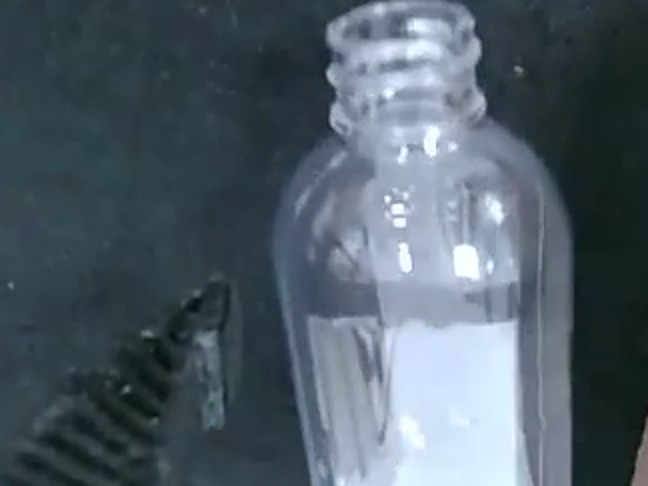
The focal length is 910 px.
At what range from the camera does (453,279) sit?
0.12 meters

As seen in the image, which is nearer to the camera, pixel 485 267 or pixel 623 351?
pixel 485 267

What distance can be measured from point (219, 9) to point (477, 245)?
0.177ft

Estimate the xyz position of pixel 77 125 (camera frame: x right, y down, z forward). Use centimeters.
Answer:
(-4.0, -1.9, 14.6)

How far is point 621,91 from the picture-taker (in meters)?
0.14

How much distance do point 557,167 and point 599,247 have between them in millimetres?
17

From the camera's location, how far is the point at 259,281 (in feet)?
0.53

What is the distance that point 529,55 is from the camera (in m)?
0.14

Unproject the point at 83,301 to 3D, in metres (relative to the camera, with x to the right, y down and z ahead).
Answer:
(-0.043, 0.010, 0.162)

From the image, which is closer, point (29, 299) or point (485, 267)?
point (485, 267)

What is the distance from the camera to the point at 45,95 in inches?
5.63

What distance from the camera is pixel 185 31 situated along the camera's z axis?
138 millimetres

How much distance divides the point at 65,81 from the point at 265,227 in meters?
0.04

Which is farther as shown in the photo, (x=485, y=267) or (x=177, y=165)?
(x=177, y=165)

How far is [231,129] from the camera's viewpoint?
0.478 ft

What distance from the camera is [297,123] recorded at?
0.14 metres
